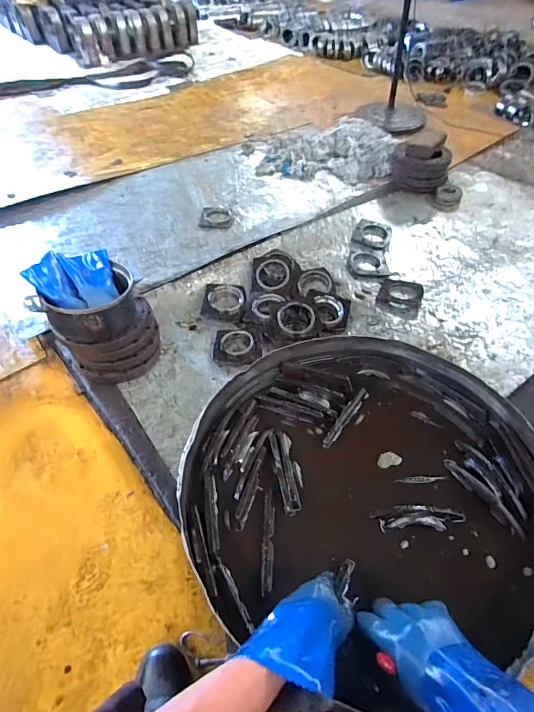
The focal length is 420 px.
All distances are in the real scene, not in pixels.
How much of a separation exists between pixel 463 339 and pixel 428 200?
0.94 m

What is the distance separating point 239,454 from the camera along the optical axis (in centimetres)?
72.2

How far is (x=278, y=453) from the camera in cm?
70.2

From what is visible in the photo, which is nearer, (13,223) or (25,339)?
(25,339)

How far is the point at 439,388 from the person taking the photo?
2.633 feet

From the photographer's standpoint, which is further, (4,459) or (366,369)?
(4,459)

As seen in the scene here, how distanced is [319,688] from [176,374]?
0.98 metres

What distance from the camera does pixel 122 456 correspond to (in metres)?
1.11

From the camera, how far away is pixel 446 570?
594 millimetres

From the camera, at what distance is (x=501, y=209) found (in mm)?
2004

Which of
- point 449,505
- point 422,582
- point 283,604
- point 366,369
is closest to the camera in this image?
point 283,604

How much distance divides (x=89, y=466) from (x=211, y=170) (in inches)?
64.73

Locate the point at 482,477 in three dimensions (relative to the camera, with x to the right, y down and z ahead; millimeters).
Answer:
(353, 199, 672)

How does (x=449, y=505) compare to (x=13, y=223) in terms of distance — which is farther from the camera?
(x=13, y=223)

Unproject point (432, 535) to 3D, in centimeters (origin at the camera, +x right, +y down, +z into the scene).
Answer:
(25.0, 27.0, 62.1)

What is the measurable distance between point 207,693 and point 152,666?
1.675ft

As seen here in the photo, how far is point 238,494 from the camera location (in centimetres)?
67.9

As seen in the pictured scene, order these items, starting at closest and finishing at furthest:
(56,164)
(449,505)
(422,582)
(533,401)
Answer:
(422,582), (449,505), (533,401), (56,164)

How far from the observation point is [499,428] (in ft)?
2.38

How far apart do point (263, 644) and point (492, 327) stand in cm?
133.5

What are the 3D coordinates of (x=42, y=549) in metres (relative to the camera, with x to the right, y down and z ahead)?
(-0.507, 0.437, 0.961)

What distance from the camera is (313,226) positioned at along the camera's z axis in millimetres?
1764

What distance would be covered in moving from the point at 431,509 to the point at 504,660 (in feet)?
0.65
